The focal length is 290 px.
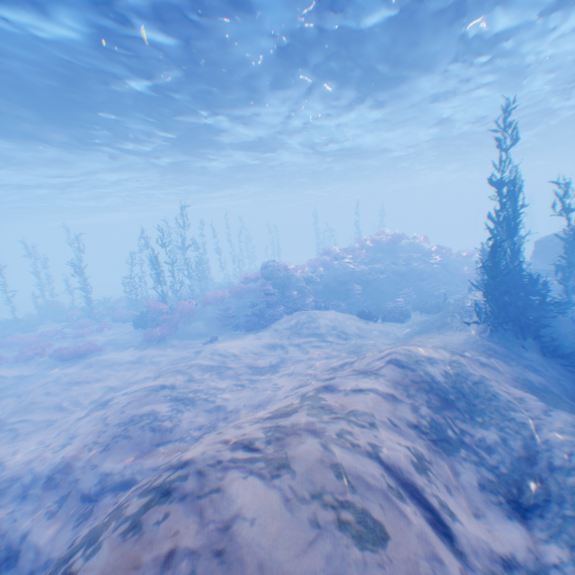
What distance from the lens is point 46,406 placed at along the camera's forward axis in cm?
1055

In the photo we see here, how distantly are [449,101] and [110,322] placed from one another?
28.3 metres

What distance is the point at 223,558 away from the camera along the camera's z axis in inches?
78.8

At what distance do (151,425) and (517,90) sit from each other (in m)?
26.5

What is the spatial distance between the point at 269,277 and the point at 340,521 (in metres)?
16.6

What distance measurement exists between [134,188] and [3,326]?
1912cm

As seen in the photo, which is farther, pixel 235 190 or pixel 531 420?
pixel 235 190

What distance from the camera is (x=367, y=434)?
381 cm

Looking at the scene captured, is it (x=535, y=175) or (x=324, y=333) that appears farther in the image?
(x=535, y=175)

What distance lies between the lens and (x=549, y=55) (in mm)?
14453

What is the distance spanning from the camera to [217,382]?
29.6ft

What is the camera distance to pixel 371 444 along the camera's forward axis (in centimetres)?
364

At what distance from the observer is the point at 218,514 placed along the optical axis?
2322 millimetres

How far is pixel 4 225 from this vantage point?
5488 centimetres

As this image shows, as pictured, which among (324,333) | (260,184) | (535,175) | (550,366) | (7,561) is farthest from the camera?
(535,175)

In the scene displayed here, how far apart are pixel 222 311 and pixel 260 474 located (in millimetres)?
15350

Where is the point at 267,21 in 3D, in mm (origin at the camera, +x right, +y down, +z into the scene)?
(-705, -9287, 10023)

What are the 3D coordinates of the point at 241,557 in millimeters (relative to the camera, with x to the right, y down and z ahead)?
(-328, 1915, 2039)

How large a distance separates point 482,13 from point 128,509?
17.3 meters

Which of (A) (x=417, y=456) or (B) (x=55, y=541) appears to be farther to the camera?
(B) (x=55, y=541)

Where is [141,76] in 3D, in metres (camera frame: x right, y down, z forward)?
(-6.32, -9.11, 12.44)

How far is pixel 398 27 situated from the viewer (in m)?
11.1

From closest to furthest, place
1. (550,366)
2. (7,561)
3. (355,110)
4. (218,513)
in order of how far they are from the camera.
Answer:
(218,513) < (7,561) < (550,366) < (355,110)
